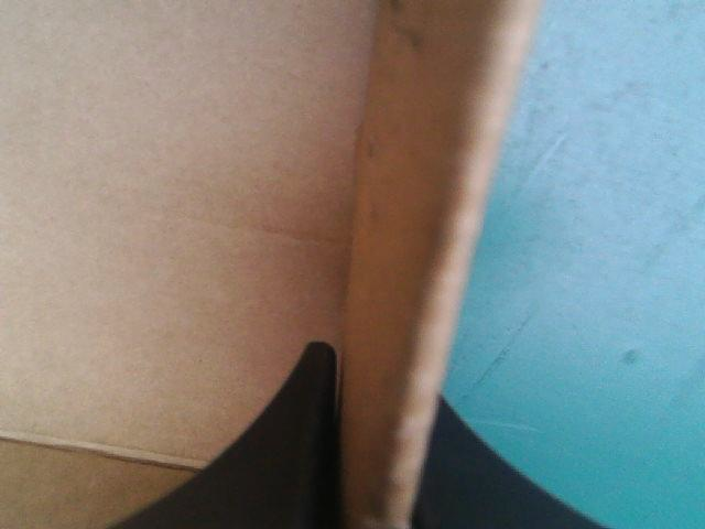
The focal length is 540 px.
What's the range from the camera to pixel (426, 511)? Approx. 6.3 cm.
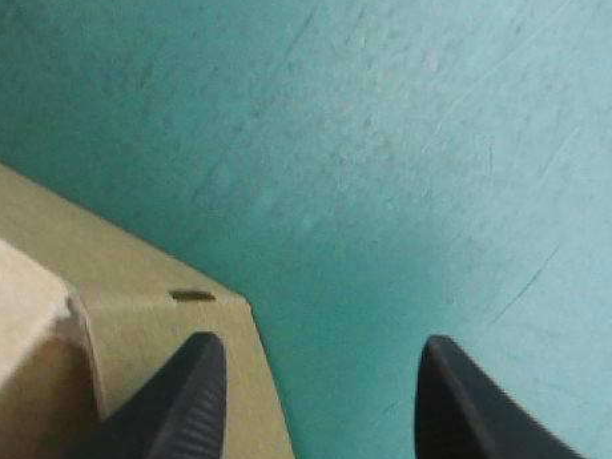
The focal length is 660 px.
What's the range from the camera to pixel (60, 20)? Approx. 29.1 cm.
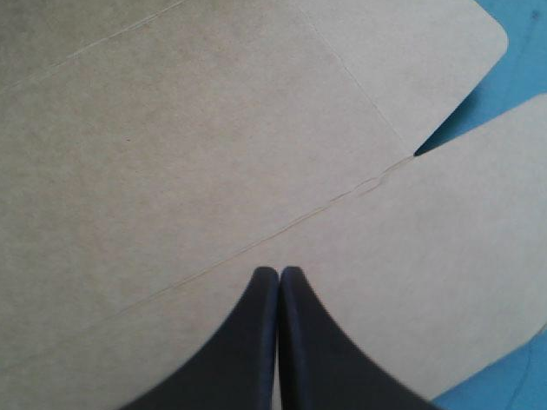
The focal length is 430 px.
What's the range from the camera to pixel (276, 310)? Approx. 9.8 cm.
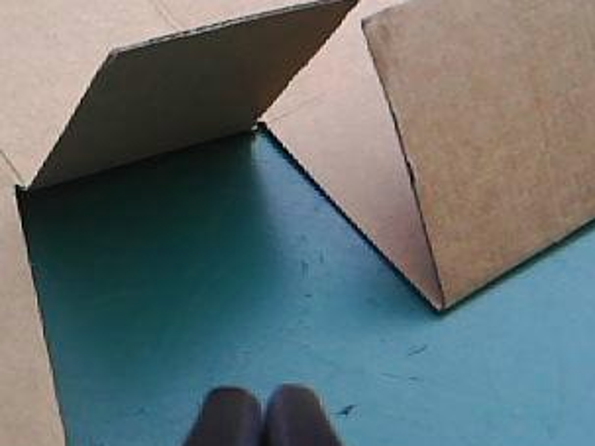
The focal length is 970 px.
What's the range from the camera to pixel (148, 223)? Approx. 33.0 cm.
